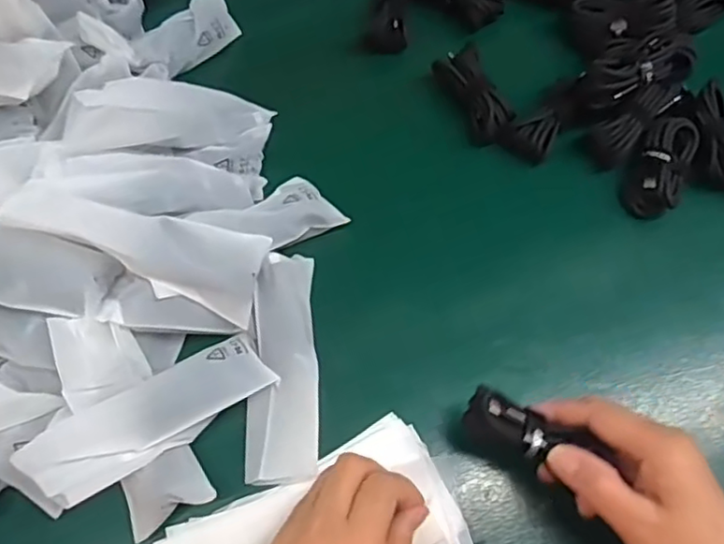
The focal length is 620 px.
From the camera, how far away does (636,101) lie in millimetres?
454

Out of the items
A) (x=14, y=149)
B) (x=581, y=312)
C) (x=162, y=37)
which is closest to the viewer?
(x=14, y=149)

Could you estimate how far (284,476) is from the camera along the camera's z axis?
0.36 m

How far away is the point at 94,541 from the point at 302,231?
9.33 inches

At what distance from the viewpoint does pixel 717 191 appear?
450mm

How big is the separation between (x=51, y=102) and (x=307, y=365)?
0.850 ft

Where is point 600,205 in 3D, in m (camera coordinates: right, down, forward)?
(0.174, -0.048, 0.453)

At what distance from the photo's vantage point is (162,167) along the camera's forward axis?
0.42m

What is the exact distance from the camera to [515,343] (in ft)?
1.43

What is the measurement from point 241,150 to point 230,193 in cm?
3.6

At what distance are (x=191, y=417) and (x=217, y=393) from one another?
0.02m

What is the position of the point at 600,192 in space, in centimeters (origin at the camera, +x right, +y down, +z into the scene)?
(17.5, -5.8, 45.6)

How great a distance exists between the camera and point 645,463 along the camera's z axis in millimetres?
315

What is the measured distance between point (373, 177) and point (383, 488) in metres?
0.24

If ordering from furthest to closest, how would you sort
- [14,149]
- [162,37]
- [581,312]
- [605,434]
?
[162,37], [581,312], [14,149], [605,434]

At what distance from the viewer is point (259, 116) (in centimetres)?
47.4

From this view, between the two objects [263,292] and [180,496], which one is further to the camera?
[263,292]

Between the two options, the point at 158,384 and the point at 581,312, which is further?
the point at 581,312

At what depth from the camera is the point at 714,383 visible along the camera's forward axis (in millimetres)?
410

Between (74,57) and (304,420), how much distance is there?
0.986ft

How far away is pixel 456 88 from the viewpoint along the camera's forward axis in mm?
476

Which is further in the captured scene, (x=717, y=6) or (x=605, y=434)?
(x=717, y=6)

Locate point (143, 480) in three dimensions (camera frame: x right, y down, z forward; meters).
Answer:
(-0.129, 0.123, 0.364)
